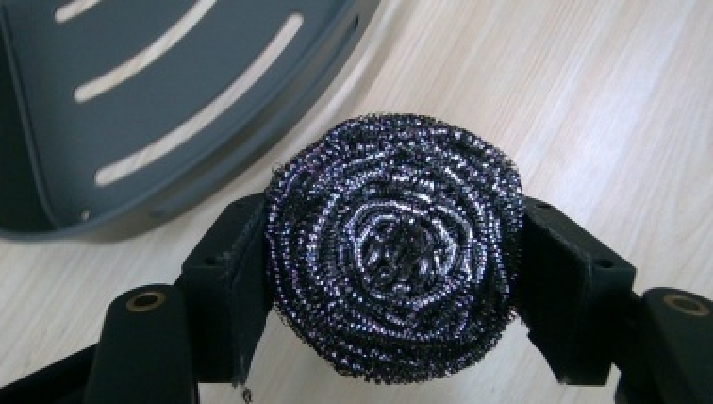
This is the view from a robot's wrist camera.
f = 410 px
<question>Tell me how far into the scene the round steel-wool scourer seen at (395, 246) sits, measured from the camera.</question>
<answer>8.3 cm</answer>
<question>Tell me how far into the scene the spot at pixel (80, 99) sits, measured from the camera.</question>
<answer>18.3 cm</answer>
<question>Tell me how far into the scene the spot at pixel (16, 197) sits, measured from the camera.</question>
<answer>16.1 cm</answer>
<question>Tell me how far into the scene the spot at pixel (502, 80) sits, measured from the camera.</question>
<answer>18.6 cm</answer>
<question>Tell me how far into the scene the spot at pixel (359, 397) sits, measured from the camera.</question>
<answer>17.1 cm</answer>
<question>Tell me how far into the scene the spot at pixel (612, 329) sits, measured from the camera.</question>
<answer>7.2 cm</answer>
